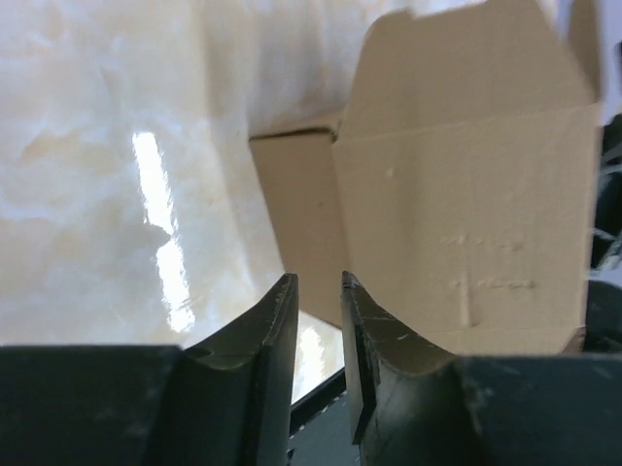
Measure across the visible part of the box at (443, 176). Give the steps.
Actual span ≈ 15.2 cm
Edges: (259, 176), (594, 176)
Apparent span = 594 − 259 = 335 px
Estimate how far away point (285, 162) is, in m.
0.190
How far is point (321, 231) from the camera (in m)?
0.194
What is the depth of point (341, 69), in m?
0.248
